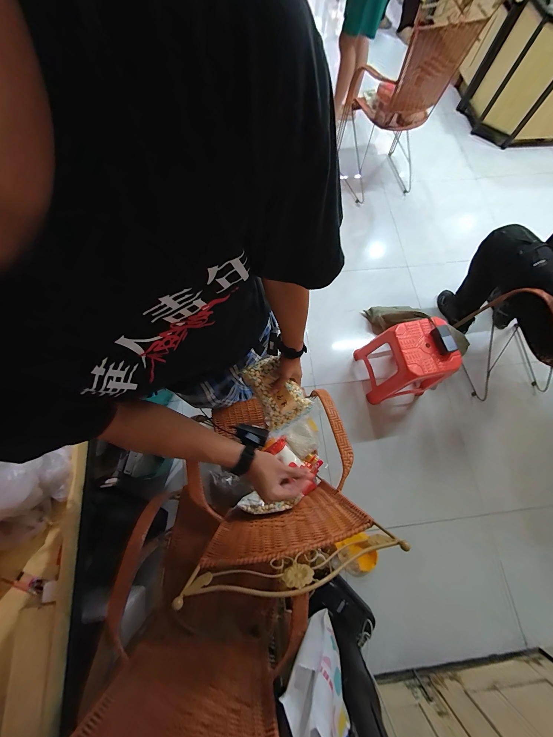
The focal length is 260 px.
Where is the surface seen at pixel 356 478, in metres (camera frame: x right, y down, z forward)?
(0.516, 0.704, 1.653)

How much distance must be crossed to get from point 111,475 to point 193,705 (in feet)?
3.24

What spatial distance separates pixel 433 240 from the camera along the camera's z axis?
1.92 metres

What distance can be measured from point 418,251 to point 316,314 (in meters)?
0.92

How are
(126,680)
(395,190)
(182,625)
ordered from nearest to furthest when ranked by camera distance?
(126,680) < (182,625) < (395,190)

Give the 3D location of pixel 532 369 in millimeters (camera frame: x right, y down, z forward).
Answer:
(1603, 3, 1615)

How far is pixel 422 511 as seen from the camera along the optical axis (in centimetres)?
138.8

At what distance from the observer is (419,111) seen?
61.60 inches

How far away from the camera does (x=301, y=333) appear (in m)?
0.59

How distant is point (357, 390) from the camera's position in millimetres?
1608

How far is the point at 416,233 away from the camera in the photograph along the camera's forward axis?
6.404ft

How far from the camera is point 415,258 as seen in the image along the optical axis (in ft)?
6.06

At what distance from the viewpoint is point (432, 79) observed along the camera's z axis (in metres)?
1.47

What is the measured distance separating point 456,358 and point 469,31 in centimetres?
164.9

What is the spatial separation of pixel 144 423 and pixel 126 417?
0.102 feet

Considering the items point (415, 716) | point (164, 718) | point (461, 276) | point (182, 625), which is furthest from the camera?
point (461, 276)

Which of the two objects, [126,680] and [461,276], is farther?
[461,276]

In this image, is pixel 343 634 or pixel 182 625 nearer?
pixel 182 625

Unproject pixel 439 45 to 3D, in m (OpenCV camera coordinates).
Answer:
(0.882, -1.744, 1.390)

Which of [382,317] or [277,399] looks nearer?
[277,399]

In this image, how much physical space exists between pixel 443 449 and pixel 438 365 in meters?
0.63

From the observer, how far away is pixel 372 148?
214.5 centimetres

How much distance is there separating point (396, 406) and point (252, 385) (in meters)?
1.23
